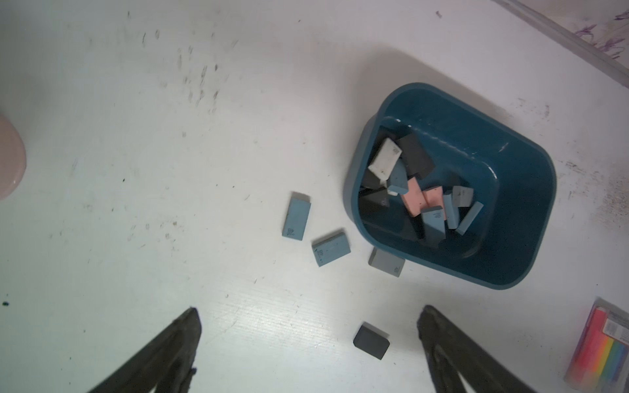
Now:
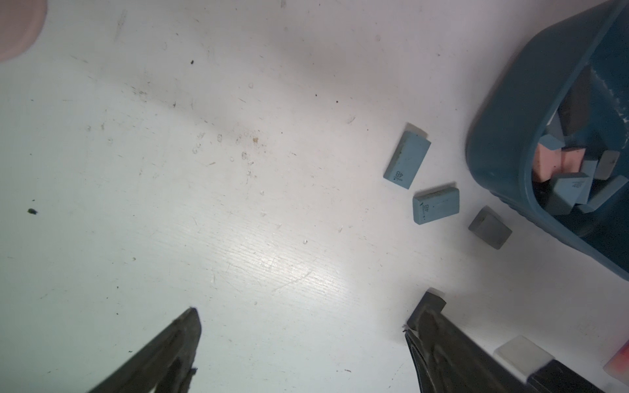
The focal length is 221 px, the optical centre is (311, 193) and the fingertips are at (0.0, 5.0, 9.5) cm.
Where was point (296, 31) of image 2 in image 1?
[195, 148]
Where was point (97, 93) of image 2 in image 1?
[57, 211]
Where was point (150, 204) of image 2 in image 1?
[96, 284]
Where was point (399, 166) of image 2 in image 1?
[289, 224]
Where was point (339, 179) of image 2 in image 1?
[246, 241]
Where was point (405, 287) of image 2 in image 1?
[325, 323]
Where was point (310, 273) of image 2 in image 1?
[235, 322]
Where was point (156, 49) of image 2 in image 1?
[98, 177]
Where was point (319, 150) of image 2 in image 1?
[226, 222]
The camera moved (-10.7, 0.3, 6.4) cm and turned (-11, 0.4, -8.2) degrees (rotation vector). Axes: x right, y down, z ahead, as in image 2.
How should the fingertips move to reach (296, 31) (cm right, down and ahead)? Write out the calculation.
In image 1: (195, 148)
Lens distortion: small
Corrected for the turn = (195, 148) rotated by (11, -0.4, 8.2) degrees = (196, 83)
Shift in x = 196 - 296 = -100 px
Pixels from centre = 196 - 311 = -115 px
Depth = (focal length * move right - pixels from centre * move ahead) / shift = (221 * (-10.7) - (-115) * 6.4) / (-100) = (-2364.7 - (-736)) / (-100) = -1628.7 / (-100) = 16.3 cm
Right of the camera ≈ -1.1 cm
Down from the camera ≈ -11.2 cm
Offset = (right, down, depth) - fingertips = (-1.1, -11.2, 16.3) - (0.0, 5.0, 9.5) = (-1.1, -16.2, 6.8) cm
If I closed now, would that point be between the fingertips? no
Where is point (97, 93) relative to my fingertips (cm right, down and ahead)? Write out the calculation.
In image 1: (57, 211)
Lens distortion: small
Corrected for the turn = (57, 211) rotated by (11, -0.4, 8.2) degrees = (52, 131)
Shift in x = 52 - 97 = -45 px
Pixels from centre = 52 - 311 = -259 px
Depth = (focal length * move right - pixels from centre * move ahead) / shift = (221 * (-10.7) - (-259) * 6.4) / (-45) = (-2364.7 - (-1657.6)) / (-45) = -707.1 / (-45) = 15.7 cm
Right of the camera ≈ -15.3 cm
Down from the camera ≈ -6.7 cm
Offset = (right, down, depth) - fingertips = (-15.3, -6.7, 15.7) - (0.0, 5.0, 9.5) = (-15.3, -11.7, 6.2) cm
If I closed now, would that point be between the fingertips? no
